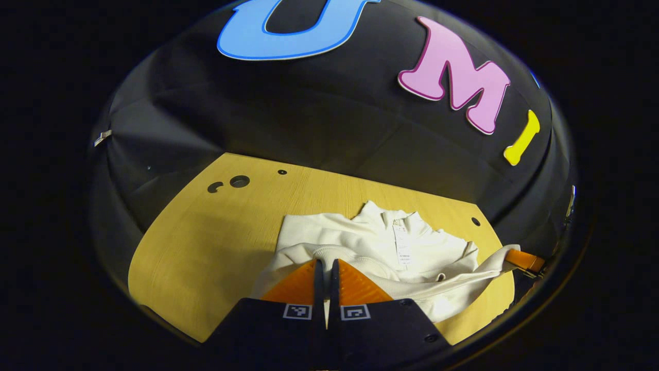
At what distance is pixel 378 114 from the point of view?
1.037ft

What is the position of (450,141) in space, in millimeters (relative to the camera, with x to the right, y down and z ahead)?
(331, -148, 339)

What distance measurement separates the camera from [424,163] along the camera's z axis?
412mm

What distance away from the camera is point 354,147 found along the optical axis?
1.326ft

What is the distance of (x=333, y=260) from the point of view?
0.133 m

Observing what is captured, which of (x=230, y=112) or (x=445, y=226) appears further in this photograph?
(x=445, y=226)

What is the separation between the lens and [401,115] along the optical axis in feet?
1.012

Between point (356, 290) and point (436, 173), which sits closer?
point (356, 290)

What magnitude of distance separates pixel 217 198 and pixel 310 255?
0.299 meters

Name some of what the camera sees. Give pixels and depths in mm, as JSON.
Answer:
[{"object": "wooden table", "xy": [206, 242], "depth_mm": 222}, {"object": "cream garment", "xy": [391, 247], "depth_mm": 308}]

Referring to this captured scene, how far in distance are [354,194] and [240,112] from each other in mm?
393

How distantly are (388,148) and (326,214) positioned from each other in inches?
9.58

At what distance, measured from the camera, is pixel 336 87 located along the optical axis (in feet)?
0.898

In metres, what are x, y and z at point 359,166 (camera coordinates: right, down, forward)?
(0.089, -0.076, 0.460)

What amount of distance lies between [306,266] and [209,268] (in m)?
0.202

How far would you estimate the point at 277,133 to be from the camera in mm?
393

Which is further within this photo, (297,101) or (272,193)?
(272,193)

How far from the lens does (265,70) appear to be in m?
0.237
